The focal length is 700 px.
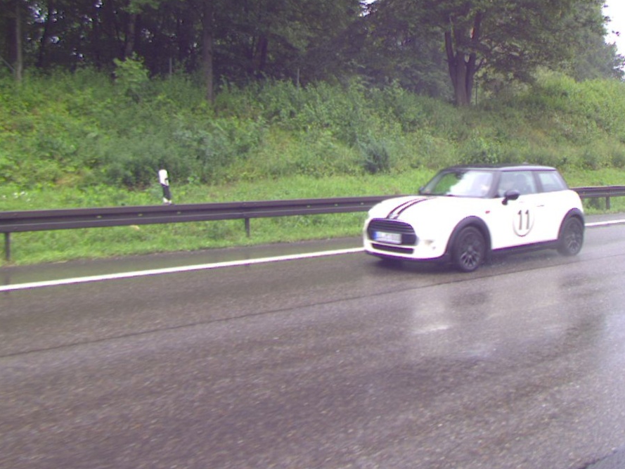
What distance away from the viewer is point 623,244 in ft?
38.3

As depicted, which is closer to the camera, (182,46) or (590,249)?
(590,249)

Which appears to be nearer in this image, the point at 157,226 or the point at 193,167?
the point at 157,226

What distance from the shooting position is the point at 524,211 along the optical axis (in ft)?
32.2

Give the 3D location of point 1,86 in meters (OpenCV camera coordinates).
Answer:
(-7.65, -3.54, 17.44)

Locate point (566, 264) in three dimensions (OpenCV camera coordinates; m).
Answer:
(3.56, 0.41, 9.68)

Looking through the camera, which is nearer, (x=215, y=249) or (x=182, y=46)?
(x=215, y=249)

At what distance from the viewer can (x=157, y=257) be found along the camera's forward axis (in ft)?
35.8

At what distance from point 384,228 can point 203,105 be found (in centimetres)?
1054

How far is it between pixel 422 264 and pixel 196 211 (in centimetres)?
438

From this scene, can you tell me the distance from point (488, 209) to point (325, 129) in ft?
38.3

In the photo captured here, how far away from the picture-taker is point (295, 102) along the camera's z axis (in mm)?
21025

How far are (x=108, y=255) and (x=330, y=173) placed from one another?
7.44m

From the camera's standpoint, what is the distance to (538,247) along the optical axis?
33.0ft

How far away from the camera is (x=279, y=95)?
20616 millimetres

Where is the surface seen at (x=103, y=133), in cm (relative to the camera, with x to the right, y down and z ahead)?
(-467, -220, 1587)

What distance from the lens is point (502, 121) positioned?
81.4 feet

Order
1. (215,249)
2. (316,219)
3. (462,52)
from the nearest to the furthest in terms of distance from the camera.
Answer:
1. (215,249)
2. (316,219)
3. (462,52)

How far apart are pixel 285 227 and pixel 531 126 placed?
1680cm

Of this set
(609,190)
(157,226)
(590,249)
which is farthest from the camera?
(609,190)

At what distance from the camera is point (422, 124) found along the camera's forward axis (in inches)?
924

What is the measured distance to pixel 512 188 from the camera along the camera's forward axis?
9.62m

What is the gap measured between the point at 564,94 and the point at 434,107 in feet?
36.1
